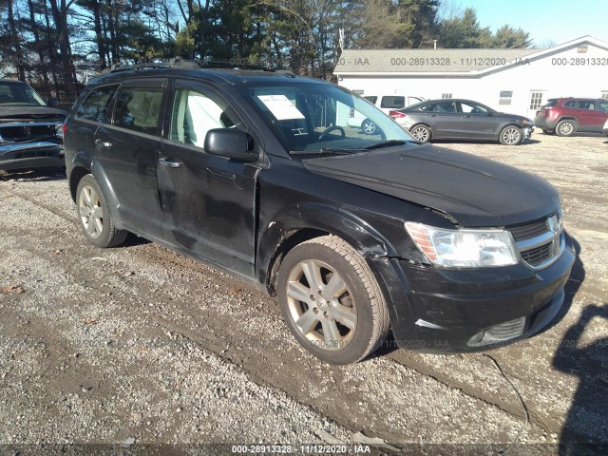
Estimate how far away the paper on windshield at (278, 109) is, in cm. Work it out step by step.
Edge pixels: (257, 96), (304, 117)
True size ≈ 38.6 cm
Size in the image = √((304 − 257)² + (117 − 96)²) = 51 px
Focal length ≈ 440 px
Depth = focal length × true size ÷ size in the image = 440 × 38.6 ÷ 51 = 333.0 cm
